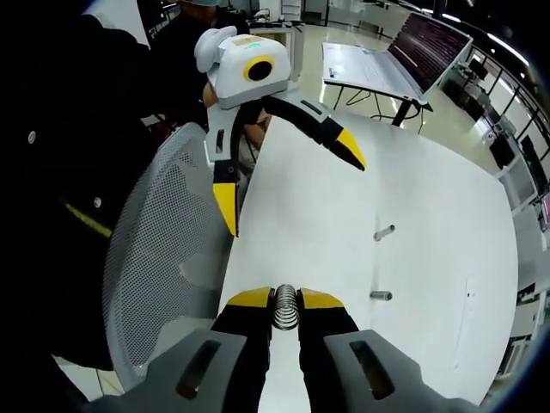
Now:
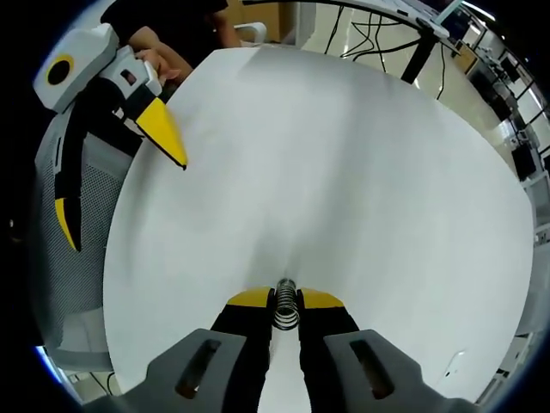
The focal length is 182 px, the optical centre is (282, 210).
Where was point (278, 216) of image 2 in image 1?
[365, 207]
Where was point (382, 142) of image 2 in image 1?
[396, 169]
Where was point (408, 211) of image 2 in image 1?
[414, 199]
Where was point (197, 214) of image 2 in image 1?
[325, 210]
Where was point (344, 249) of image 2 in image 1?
[393, 218]
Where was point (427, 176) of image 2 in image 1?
[419, 182]
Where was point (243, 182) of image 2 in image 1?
[345, 193]
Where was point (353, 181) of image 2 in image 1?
[389, 189]
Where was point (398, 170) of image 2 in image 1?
[405, 182]
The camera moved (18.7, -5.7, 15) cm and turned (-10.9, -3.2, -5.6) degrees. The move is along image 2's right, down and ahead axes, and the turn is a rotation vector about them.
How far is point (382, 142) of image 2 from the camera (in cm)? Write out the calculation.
Same point in image 1: (396, 169)
Lens distortion: too large to triangulate
Depth ≈ 18.3 cm
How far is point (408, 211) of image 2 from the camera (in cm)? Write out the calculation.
Same point in image 1: (414, 199)
Lens distortion: too large to triangulate
Depth ≈ 16.5 cm
